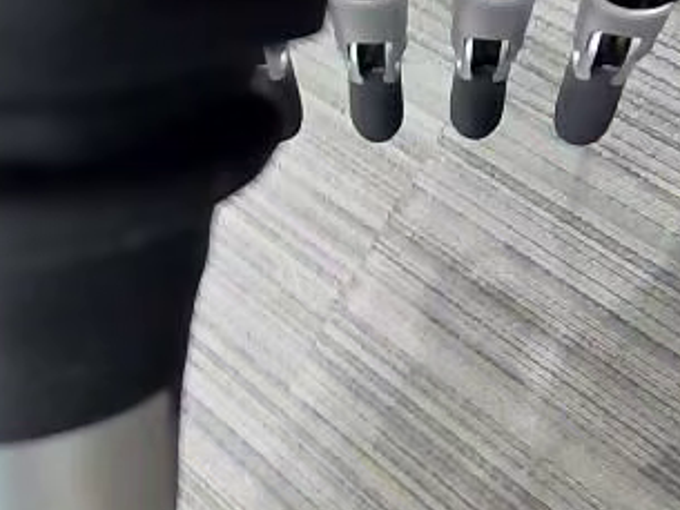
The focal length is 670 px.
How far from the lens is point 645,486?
53.8 centimetres

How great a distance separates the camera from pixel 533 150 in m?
0.596

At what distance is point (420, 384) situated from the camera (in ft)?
2.023

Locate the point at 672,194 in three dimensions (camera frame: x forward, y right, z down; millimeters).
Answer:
(550, 275, -50)

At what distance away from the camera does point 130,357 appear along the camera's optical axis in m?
0.068

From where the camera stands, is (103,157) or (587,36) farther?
(587,36)

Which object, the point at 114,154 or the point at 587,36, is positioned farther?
the point at 587,36

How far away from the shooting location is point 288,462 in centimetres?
66.1

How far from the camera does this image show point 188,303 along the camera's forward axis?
73 millimetres

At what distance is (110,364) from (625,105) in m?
0.583

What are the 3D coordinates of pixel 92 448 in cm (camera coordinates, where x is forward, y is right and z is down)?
(6.9, -2.5, 2.0)

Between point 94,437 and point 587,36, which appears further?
point 587,36

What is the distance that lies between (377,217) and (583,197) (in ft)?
0.617

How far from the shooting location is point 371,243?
0.649 m

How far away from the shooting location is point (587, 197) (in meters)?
0.575

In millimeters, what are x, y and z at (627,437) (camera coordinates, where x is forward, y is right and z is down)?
(546, 237, 151)

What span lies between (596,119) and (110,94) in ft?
0.545

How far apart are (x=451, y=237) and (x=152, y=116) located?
1.879 feet

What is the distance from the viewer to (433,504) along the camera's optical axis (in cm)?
60.2

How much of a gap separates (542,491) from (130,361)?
1.866ft
